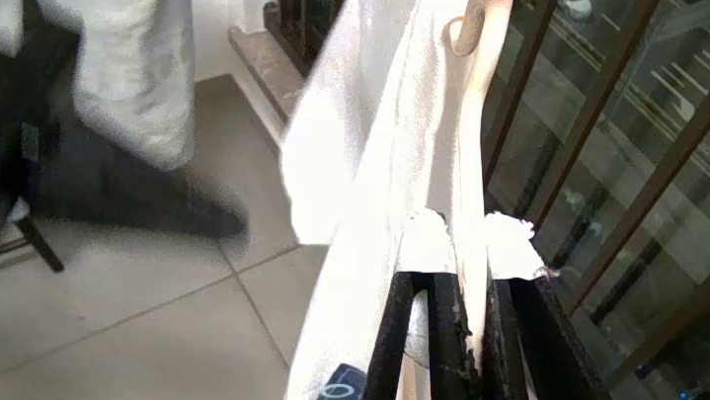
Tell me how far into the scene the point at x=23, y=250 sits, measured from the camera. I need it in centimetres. I'd estimate 155.0 cm.
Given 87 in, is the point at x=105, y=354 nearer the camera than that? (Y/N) Y
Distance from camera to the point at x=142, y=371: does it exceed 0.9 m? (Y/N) Y
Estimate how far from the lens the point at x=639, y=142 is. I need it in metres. 0.772 m from the camera.
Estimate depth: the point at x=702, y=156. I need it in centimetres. It's about 68.6 cm away.
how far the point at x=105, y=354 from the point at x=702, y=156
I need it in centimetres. It's about 122.5 cm.
